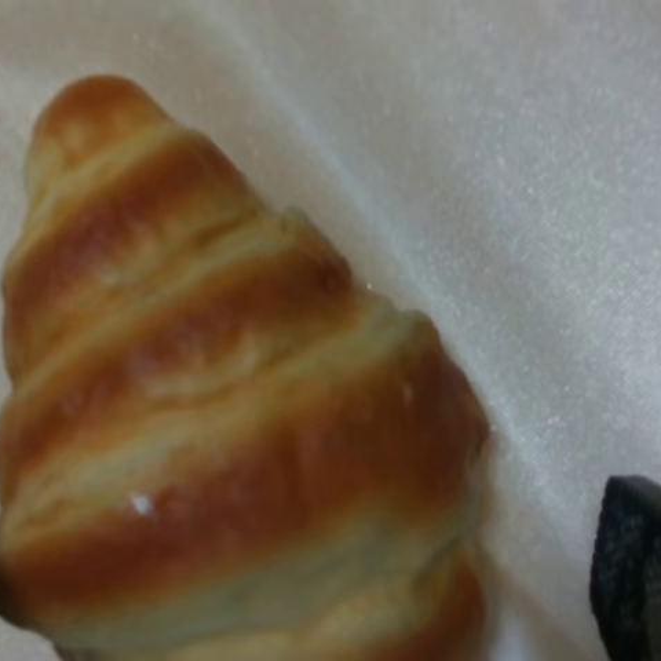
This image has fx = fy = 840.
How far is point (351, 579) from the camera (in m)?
0.112
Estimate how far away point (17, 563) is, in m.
0.116
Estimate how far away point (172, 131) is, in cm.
12.9
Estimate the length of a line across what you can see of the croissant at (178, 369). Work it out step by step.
Real size ≈ 6.9 cm
Endpoints: (7, 366), (463, 376)
Size in the image = √((463 - 7)² + (376 - 366)²) = 456 px
